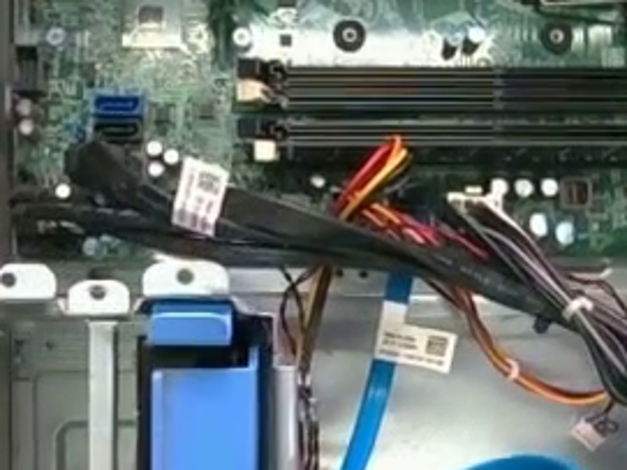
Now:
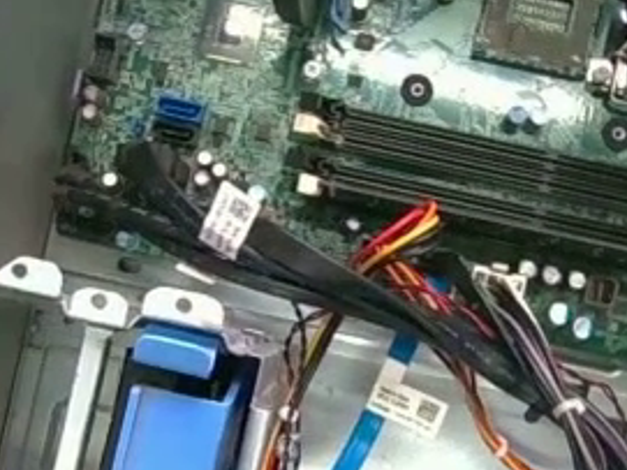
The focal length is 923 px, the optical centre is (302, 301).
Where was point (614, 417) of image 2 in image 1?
[619, 311]
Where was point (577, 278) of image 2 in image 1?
[549, 186]
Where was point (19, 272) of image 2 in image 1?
[8, 281]
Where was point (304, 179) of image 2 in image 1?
[259, 146]
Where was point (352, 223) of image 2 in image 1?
[317, 180]
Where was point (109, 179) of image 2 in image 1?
[63, 191]
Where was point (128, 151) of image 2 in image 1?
[78, 153]
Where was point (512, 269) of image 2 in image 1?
[485, 190]
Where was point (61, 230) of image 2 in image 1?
[23, 253]
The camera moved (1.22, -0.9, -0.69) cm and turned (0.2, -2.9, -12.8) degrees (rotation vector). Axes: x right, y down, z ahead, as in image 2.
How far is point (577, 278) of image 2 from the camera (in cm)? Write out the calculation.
In image 1: (549, 186)
Lens distortion: small
Corrected for the turn = (549, 186) rotated by (-0.2, 2.9, 12.8) degrees = (619, 251)
Parallax in x = 619 - 577 = 42 px
Pixels from centre = 619 - 302 = 317 px
Depth = (focal length * move right - pixels from centre * move ahead) / parallax = (923 * 1.22 - 317 * (-0.69)) / 42 = (1126.06 - (-218.73)) / 42 = 1344.79 / 42 = 32.0 cm
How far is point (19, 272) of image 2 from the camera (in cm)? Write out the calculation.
In image 1: (8, 281)
Lens distortion: small
Corrected for the turn = (8, 281) rotated by (-0.2, 2.9, 12.8) degrees = (69, 226)
Parallax in x = 69 - 19 = 50 px
Pixels from centre = 69 - 302 = -233 px
Depth = (focal length * move right - pixels from centre * move ahead) / parallax = (923 * 1.22 - (-233) * (-0.69)) / 50 = (1126.06 - 160.77) / 50 = 965.29 / 50 = 19.3 cm
